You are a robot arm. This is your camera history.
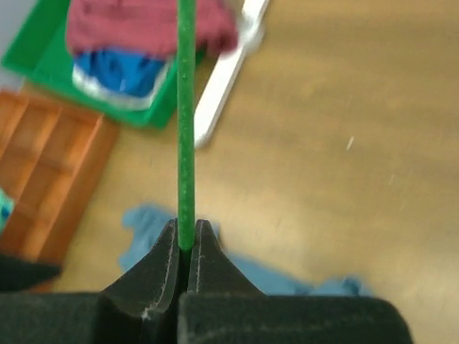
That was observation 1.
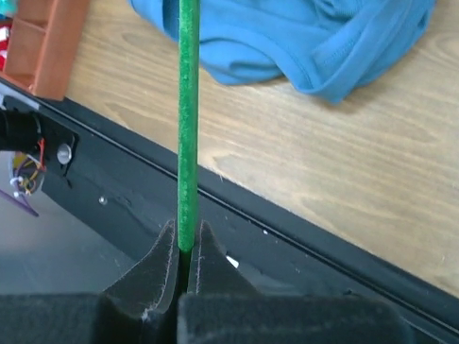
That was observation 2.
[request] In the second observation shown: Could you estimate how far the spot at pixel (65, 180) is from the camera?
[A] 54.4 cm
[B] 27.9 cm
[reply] A
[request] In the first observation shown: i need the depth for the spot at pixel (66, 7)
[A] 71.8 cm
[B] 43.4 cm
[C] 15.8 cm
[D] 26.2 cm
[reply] A
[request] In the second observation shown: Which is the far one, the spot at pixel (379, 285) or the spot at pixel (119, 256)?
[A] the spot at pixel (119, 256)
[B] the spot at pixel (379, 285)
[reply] A
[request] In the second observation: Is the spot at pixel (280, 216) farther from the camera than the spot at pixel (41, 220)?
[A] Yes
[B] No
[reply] B
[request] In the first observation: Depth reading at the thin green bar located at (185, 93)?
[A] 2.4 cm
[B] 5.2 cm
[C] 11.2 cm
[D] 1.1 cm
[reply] C
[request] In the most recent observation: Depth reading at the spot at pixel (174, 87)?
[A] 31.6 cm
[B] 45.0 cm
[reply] B
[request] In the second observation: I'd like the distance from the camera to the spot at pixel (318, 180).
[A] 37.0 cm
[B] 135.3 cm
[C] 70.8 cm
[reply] A
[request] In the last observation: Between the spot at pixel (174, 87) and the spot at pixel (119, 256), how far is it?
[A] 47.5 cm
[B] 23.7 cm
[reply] B
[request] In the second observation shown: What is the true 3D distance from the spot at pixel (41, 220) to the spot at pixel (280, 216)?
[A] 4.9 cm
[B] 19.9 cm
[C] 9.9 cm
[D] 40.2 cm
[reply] D
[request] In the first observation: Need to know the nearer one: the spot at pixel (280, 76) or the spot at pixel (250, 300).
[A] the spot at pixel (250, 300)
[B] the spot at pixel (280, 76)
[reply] A
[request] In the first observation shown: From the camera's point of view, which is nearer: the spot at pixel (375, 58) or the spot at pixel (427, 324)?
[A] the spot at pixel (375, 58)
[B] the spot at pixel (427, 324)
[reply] B
